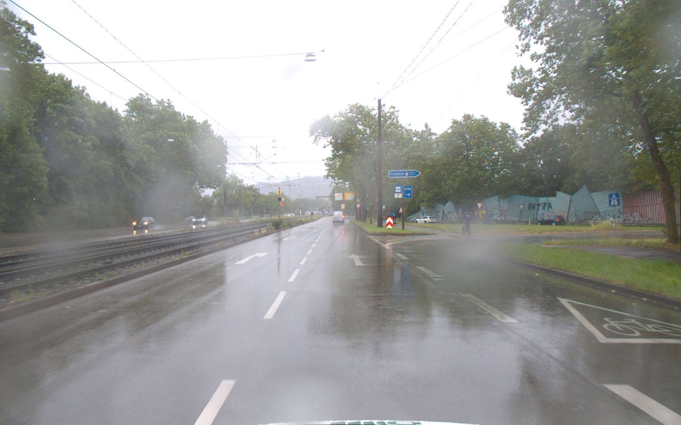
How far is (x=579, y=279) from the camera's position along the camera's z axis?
14.1 metres

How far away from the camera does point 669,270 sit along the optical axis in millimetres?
14300

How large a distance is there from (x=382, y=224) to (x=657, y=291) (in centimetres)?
3058

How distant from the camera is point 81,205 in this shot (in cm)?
5901

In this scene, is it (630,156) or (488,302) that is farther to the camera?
(630,156)

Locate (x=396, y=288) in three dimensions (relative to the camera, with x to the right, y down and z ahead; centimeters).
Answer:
(394, 591, 4477)

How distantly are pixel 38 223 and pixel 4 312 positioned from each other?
159 ft

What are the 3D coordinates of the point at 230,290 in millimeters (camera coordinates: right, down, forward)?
(-2277, 1526, 11290)

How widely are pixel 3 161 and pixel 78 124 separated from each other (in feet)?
58.4

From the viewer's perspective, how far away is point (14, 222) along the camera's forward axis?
46.5 metres

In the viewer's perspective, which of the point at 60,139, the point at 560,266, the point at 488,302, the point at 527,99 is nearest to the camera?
the point at 488,302

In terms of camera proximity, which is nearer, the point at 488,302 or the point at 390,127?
the point at 488,302

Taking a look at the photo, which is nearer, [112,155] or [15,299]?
[15,299]

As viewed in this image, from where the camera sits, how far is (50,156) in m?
57.9

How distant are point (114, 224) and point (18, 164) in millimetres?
22372

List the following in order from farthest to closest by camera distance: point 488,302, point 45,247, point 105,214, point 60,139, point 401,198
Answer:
1. point 105,214
2. point 60,139
3. point 401,198
4. point 45,247
5. point 488,302

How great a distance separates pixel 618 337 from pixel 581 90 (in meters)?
21.2

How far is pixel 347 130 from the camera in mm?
57928

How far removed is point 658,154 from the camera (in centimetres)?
2476

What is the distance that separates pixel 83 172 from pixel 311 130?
25.6m

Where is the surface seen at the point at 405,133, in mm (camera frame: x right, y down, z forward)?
(6334, -7725, 61121)

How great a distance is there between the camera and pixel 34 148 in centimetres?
4883

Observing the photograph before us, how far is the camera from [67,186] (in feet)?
187
